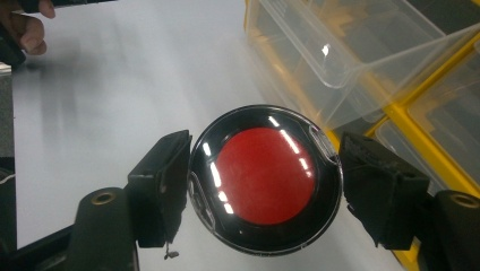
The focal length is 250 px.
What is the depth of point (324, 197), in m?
0.078
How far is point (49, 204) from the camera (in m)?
0.254
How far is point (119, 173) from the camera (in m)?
0.277
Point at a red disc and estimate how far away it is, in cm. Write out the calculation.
Pixel: (264, 175)
Edge pixels: (238, 133), (291, 217)
Span in the image = √((291 - 238)² + (217 - 133)²) = 99 px
Actual span ≈ 3.3 cm
Distance = focal length × actual span / span in the image = 250 × 3.3 / 99 = 8.3 cm
